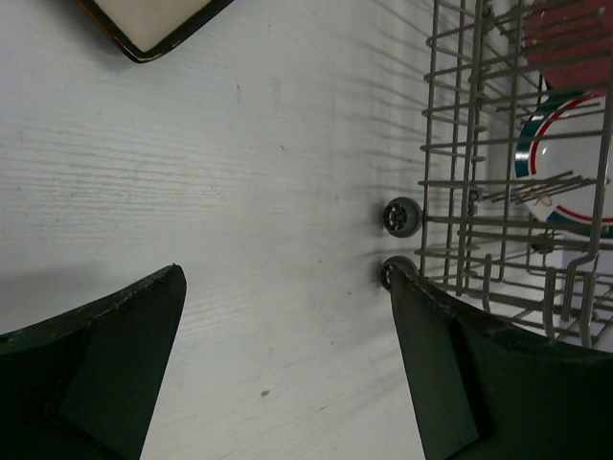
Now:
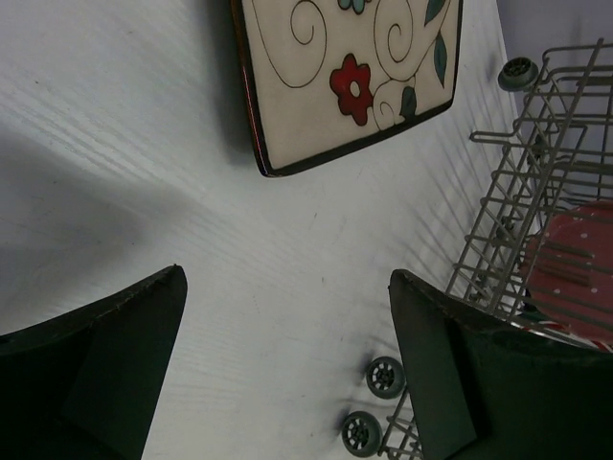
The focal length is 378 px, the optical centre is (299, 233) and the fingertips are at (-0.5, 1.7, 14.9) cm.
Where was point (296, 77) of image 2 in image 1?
out of view
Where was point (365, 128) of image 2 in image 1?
out of view
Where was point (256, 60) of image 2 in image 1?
out of view
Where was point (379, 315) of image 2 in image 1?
[371, 164]
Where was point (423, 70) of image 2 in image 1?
out of view
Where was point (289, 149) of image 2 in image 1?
[152, 26]
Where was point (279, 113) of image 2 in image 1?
out of view
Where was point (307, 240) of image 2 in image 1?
[242, 114]
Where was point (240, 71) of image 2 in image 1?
out of view
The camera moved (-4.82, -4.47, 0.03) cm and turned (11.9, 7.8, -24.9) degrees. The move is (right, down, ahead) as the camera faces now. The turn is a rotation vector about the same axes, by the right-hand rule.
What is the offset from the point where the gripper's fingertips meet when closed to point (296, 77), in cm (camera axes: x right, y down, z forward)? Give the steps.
Match in image 1: out of view, so can't triangulate
Depth by eye ≈ 18.5 cm
Right of the camera = (x - centre x) * depth / focal length = (296 - 299) * 18.5 / 378 = -0.1 cm
Down from the camera = (y - centre y) * depth / focal length = (77 - 233) * 18.5 / 378 = -7.6 cm
Offset = (right, down, depth) - fingertips = (-0.1, -7.6, 18.5) - (-0.5, 1.7, 14.9) = (0.4, -9.3, 3.6) cm
Between the fingers? no
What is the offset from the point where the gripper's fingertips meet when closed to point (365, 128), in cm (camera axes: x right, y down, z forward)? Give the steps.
Match in image 1: out of view, so can't triangulate
Depth by eye ≈ 22.6 cm
Right of the camera = (x - centre x) * depth / focal length = (365 - 299) * 22.6 / 378 = 3.9 cm
Down from the camera = (y - centre y) * depth / focal length = (128 - 233) * 22.6 / 378 = -6.3 cm
Offset = (right, down, depth) - fingertips = (3.9, -6.3, 22.6) - (-0.5, 1.7, 14.9) = (4.4, -8.0, 7.7) cm
Between the fingers? no
